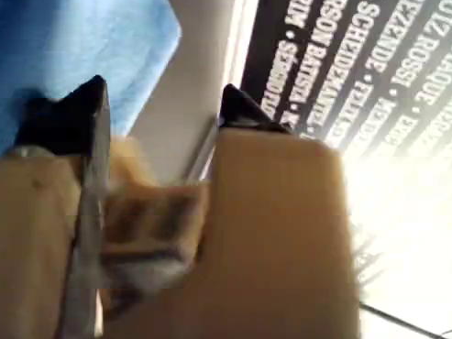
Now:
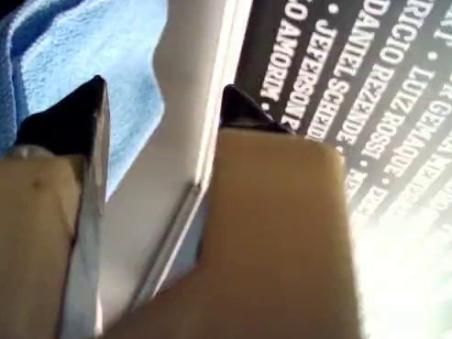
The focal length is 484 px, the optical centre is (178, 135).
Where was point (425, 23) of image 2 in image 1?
out of view
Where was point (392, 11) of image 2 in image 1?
out of view
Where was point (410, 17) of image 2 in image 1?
out of view
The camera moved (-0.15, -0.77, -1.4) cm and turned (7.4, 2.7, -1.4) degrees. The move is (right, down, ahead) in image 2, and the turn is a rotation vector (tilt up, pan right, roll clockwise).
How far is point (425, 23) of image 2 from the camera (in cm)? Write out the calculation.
In image 1: out of view, so can't triangulate
Estimated depth ≈ 54.6 cm
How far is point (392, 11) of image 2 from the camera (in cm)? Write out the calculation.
In image 1: out of view, so can't triangulate
Estimated depth ≈ 55.1 cm
